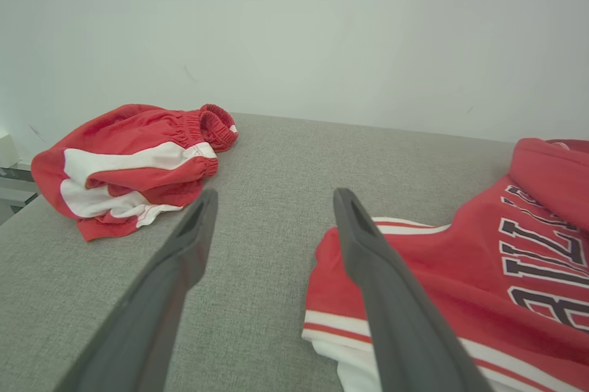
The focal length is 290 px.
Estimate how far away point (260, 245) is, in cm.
22.9
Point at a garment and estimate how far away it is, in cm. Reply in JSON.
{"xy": [119, 173], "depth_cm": 22.2}
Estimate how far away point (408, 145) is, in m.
0.38
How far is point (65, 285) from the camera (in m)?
0.20
